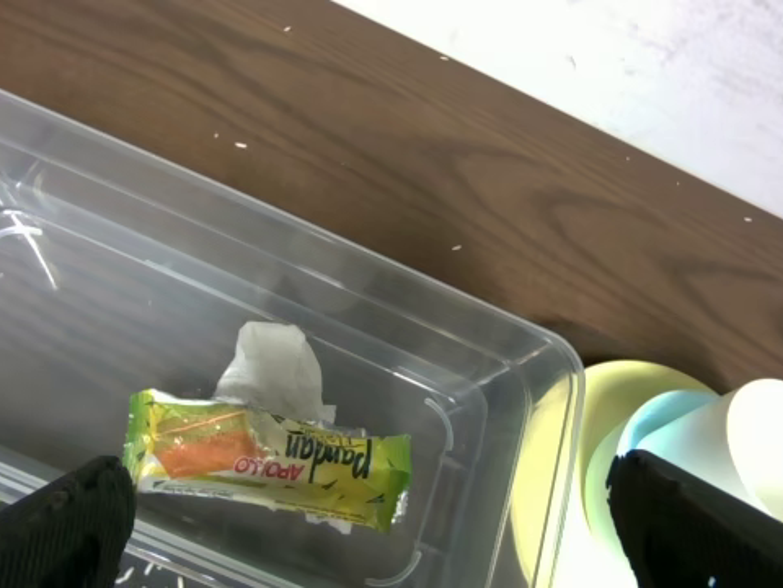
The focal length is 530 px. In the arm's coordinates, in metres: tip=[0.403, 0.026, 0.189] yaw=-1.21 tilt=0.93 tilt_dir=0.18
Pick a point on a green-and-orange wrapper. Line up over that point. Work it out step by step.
Green-and-orange wrapper: pixel (209, 448)
Spot straight below the gripper: (272, 524)
Offset right in the image ≈ -0.034 m
Offset up in the image ≈ 0.030 m
Image right, in the arm's axes = (cos(yaw), sin(yaw)) = (cos(-1.21), sin(-1.21)) = (0.353, -0.936)
Image up, in the arm's axes = (-sin(yaw), cos(yaw)) = (0.936, 0.353)
Move = offset right × image right + offset up × image up = -0.034 × (0.353, -0.936) + 0.030 × (0.936, 0.353) = (0.016, 0.042) m
New position = tip + move = (0.403, 0.026) + (0.016, 0.042) = (0.419, 0.068) m
Length of the move = √(0.016² + 0.042²) = 0.045 m
Lined up before the move (within 0.02 m)? 0.045 ≥ 0.02, so no
